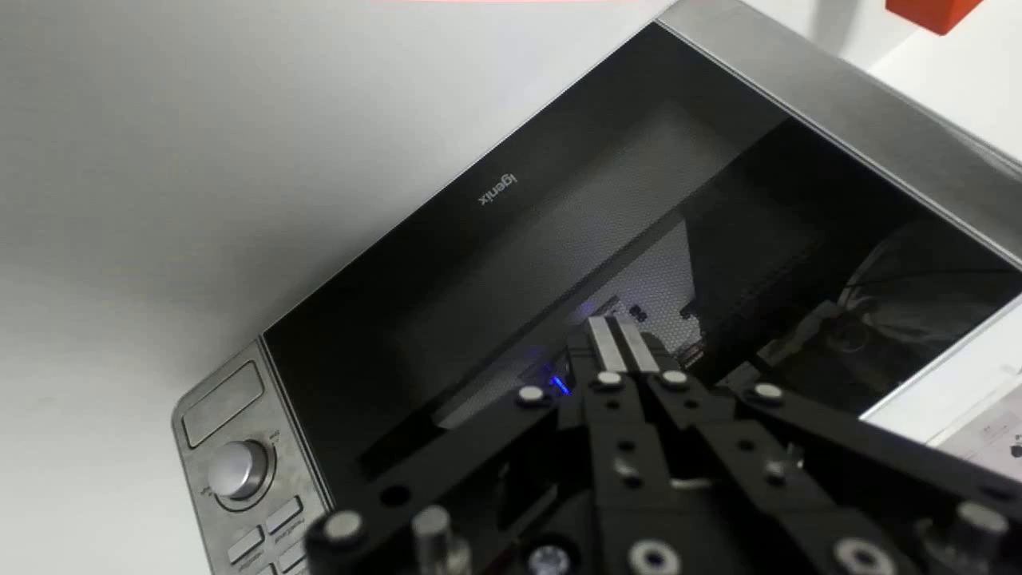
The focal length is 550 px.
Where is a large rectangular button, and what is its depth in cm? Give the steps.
Pixel: (221, 404)
Endpoints: (185, 432), (259, 374)
Span in pixels = sqrt((259 - 185)**2 + (432 - 374)**2) = 94 px
Real span ~ 5.9 cm
Distance from the camera = focal length * real span / span in pixels = 550 * 5.9 / 94 = 34.5 cm
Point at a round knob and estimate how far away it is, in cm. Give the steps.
Pixel: (239, 458)
Endpoints: (231, 497), (243, 441)
Span in pixels = sqrt((243 - 231)**2 + (497 - 441)**2) = 57 px
Real span ~ 3.1 cm
Distance from the camera = focal length * real span / span in pixels = 550 * 3.1 / 57 = 29.9 cm
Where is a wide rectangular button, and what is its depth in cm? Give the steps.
Pixel: (289, 509)
Endpoints: (267, 528), (299, 502)
Span in pixels = sqrt((299 - 267)**2 + (528 - 502)**2) = 41 px
Real span ~ 2.3 cm
Distance from the camera = focal length * real span / span in pixels = 550 * 2.3 / 41 = 30.9 cm
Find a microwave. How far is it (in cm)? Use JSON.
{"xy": [729, 200], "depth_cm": 28.5}
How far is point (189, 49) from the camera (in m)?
0.226
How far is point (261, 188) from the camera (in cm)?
29.2
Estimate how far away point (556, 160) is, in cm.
33.0
